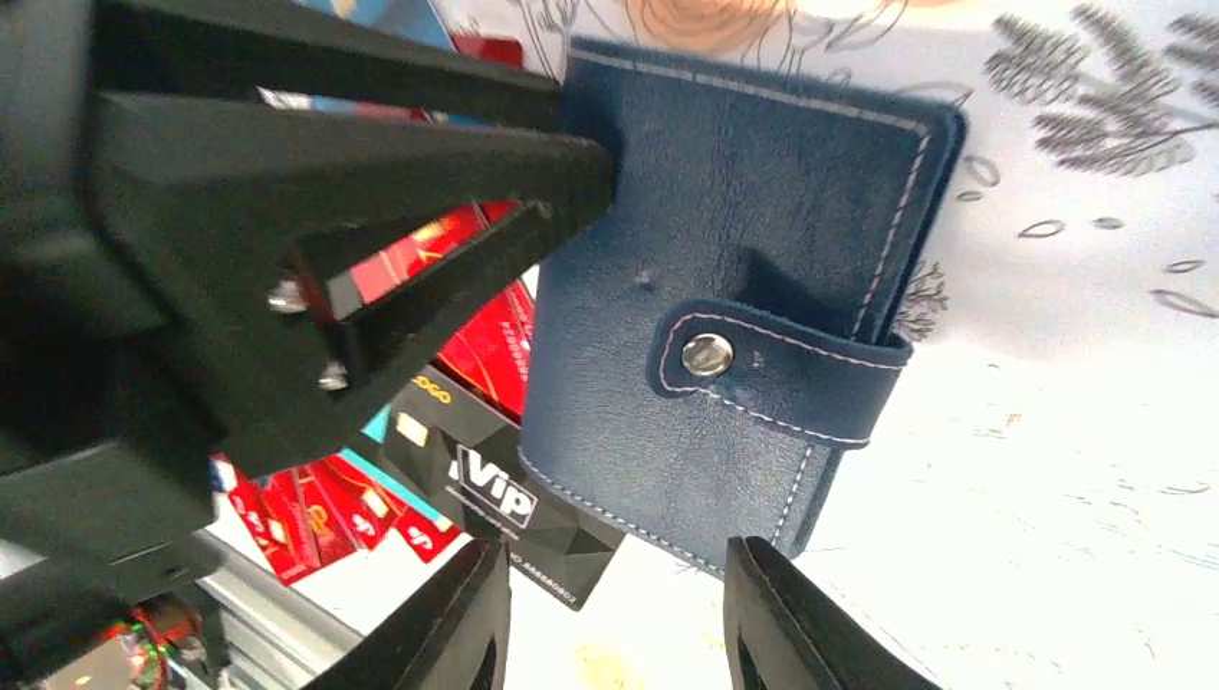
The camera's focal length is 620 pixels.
What would the coordinates of the black VIP card be in the camera's reference frame (x right, y down, z forward), in cm?
-3.4, 4.8, 19.5

